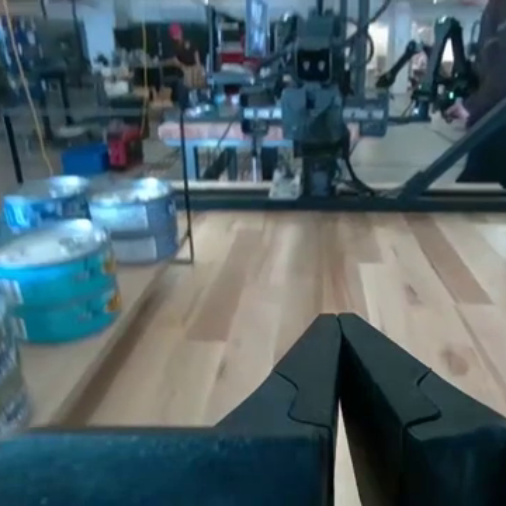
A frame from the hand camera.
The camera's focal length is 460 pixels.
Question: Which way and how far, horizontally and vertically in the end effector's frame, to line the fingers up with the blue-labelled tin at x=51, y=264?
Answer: Left 17.8 centimetres, down 5.4 centimetres

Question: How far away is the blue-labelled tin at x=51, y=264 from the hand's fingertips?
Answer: About 26.4 centimetres

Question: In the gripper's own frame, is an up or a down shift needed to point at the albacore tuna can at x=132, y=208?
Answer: Down

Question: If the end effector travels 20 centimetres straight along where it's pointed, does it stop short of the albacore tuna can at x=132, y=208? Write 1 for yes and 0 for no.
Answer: 1

